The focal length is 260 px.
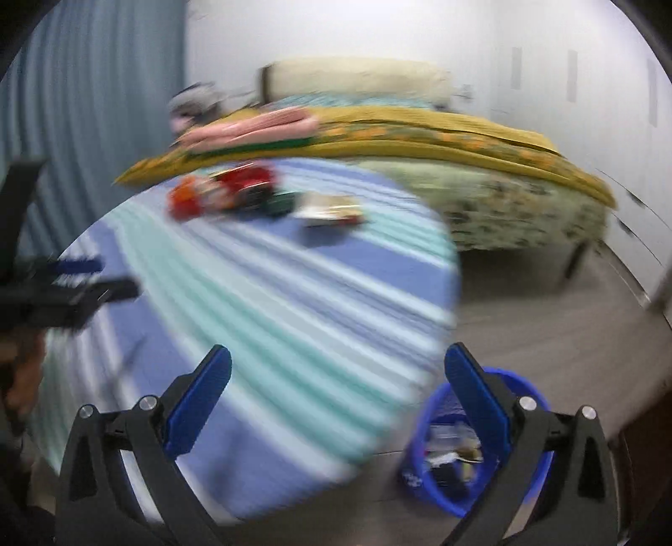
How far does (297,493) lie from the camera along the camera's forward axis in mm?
100

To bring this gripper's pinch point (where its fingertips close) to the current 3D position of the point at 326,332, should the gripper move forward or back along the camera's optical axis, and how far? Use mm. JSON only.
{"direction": "forward", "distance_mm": 56}

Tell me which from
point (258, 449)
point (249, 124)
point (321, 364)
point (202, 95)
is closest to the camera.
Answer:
point (258, 449)

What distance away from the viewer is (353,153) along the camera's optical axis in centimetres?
58.3

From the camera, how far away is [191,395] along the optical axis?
0.247ft

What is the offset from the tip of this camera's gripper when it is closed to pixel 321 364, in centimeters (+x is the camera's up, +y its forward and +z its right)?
(-2.1, 3.5, -1.1)

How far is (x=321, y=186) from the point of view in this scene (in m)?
0.40

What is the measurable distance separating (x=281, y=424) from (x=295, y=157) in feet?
1.86

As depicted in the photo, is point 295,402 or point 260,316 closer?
point 295,402

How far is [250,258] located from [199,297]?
0.07 metres

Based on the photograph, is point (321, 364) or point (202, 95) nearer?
point (321, 364)

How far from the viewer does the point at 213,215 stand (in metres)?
0.34

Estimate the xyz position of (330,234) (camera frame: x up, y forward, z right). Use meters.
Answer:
(0.048, 0.286, -0.006)

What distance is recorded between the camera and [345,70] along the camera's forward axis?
176.2 cm

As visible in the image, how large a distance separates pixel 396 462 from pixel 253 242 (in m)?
0.54

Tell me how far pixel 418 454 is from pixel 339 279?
263 millimetres

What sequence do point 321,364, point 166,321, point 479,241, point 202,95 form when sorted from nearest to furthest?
point 321,364 → point 166,321 → point 479,241 → point 202,95

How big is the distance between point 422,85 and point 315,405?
8.708 feet

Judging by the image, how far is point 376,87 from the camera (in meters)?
1.84

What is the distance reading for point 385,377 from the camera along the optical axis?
0.512 ft

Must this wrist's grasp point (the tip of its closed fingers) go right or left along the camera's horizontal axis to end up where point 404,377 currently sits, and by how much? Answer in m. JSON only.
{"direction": "right", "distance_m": 0.043}

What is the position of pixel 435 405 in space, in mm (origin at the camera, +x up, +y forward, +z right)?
(-196, 341, 153)

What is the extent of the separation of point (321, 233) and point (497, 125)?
4.101ft

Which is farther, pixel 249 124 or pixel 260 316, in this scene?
pixel 249 124

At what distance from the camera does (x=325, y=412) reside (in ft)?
0.46

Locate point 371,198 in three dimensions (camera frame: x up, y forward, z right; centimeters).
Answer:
(11.4, 36.1, 5.1)

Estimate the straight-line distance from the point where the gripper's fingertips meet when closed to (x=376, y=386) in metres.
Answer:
0.05
